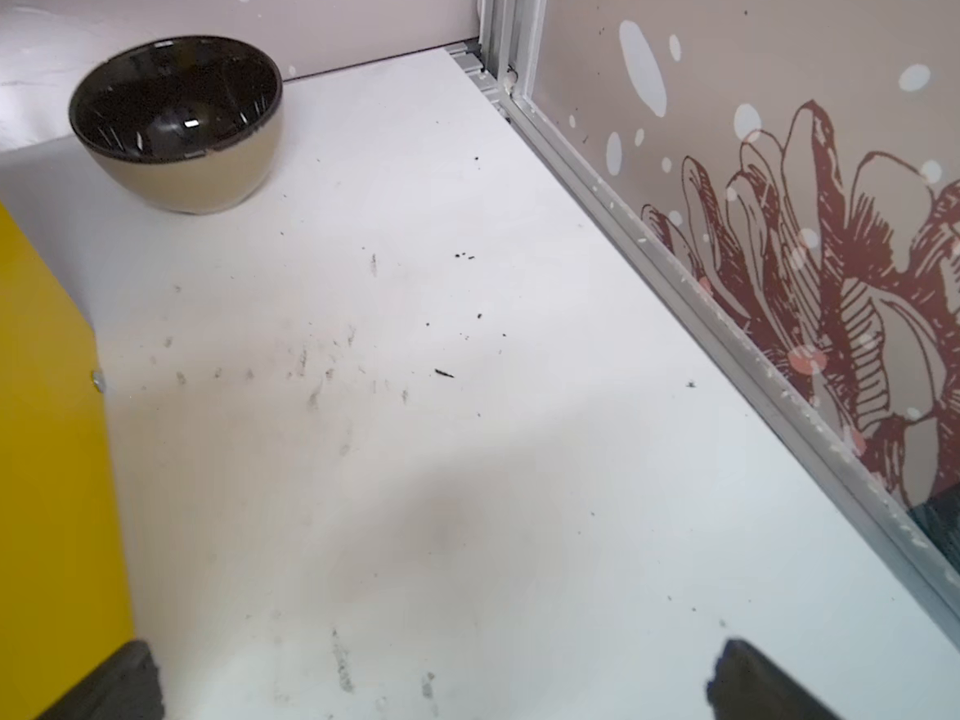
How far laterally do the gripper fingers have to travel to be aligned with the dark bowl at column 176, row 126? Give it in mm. left 164 mm
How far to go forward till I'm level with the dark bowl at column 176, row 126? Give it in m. 0.303 m
